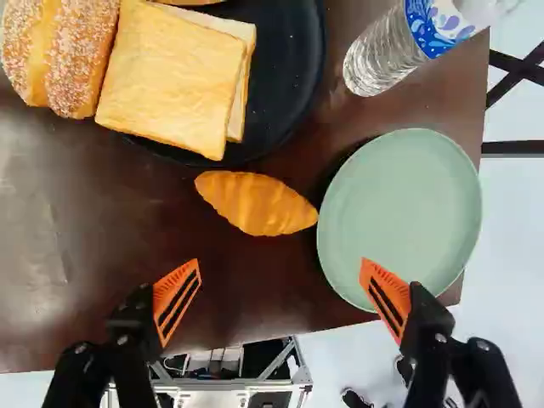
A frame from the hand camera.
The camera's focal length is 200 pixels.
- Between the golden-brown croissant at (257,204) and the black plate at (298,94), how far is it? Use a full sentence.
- The distance separating the black plate at (298,94) and the golden-brown croissant at (257,204) is roughly 13.2 centimeters.
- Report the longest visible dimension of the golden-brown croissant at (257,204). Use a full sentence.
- The longest visible dimension of the golden-brown croissant at (257,204) is 11.7 centimeters.
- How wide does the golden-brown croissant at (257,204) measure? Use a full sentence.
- The breadth of the golden-brown croissant at (257,204) is about 6.4 centimeters.
